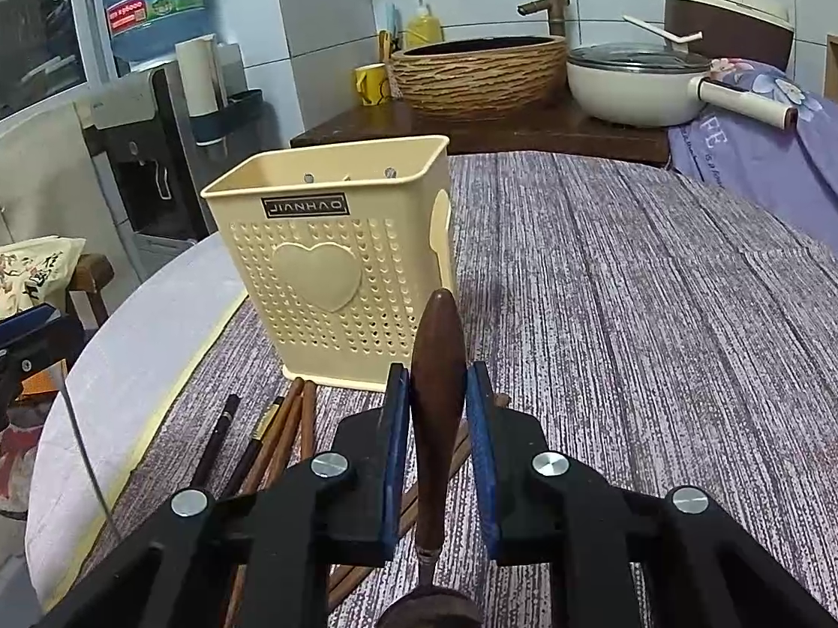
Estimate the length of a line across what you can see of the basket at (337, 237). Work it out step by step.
Physical span ≈ 16.5 cm
Opposite edges: (323, 146), (344, 387)
Apparent span = √((344 - 323)² + (387 - 146)²) = 242 px
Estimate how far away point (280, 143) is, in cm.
108.5
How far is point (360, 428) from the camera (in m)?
0.094
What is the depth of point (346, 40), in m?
1.119
